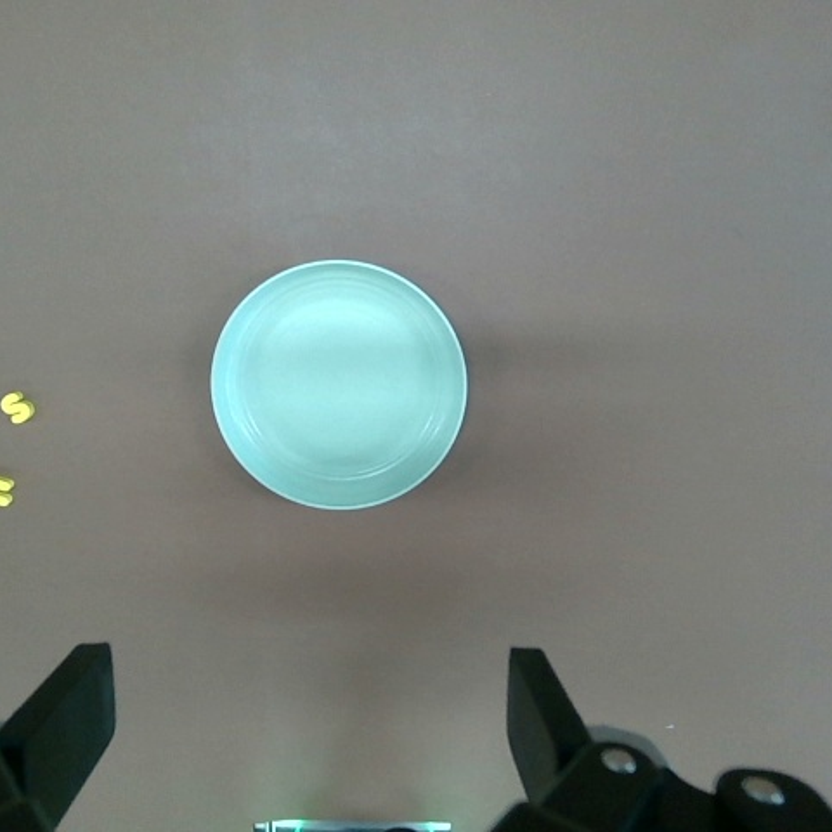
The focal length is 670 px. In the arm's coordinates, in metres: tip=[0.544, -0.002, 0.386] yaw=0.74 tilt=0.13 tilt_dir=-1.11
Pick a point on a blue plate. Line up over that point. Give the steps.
Blue plate: pixel (337, 363)
Spot straight below the gripper: (362, 376)
Offset right in the image ≈ -0.020 m
Offset up in the image ≈ 0.011 m
Image right, in the arm's axes = (cos(yaw), sin(yaw)) = (cos(0.74), sin(0.74)) = (0.738, 0.674)
Image up, in the arm's axes = (-sin(yaw), cos(yaw)) = (-0.674, 0.738)
Move = offset right * image right + offset up * image up = -0.020 * (0.738, 0.674) + 0.011 * (-0.674, 0.738) = (-0.022, -0.005) m
New position = tip + move = (0.544, -0.002) + (-0.022, -0.005) = (0.522, -0.007) m
Distance to move = sqrt((-0.022)^2 + (-0.005)^2) = 0.023 m
Already lined up (within 0.02 m)? 0.023 >= 0.02, so no
